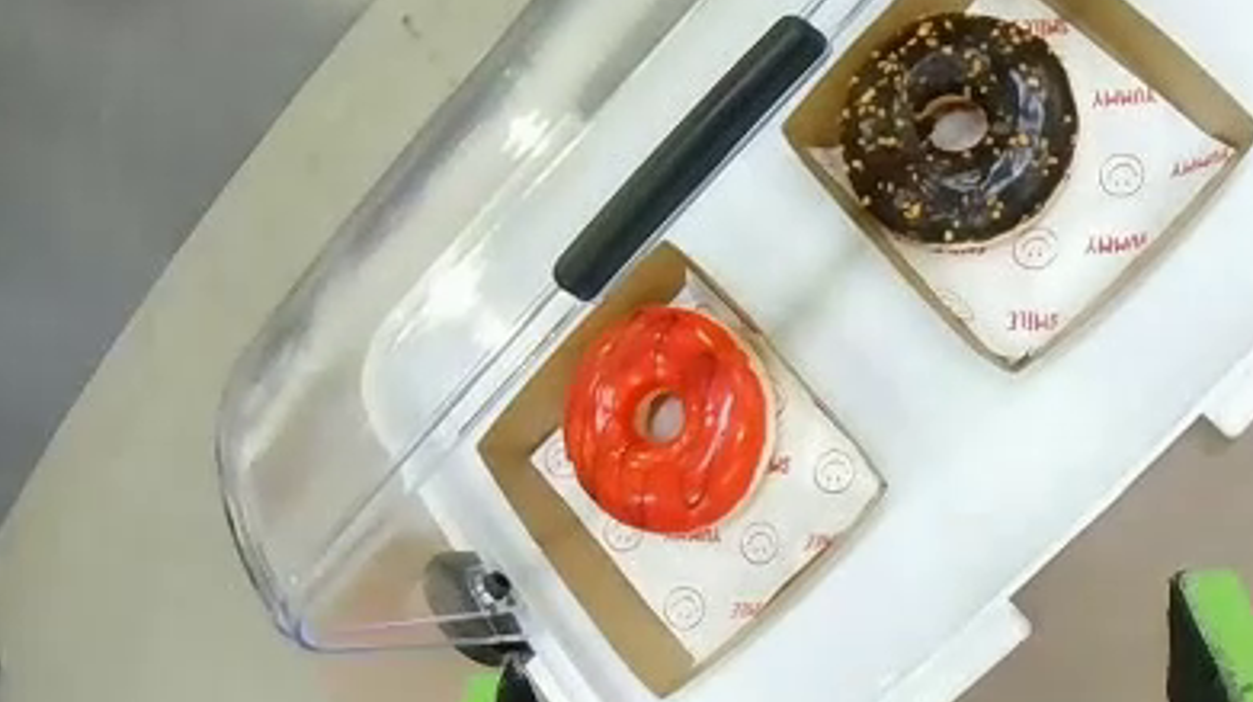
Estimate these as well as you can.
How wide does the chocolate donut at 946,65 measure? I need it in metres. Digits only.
0.091
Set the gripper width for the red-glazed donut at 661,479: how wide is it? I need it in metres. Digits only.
0.086
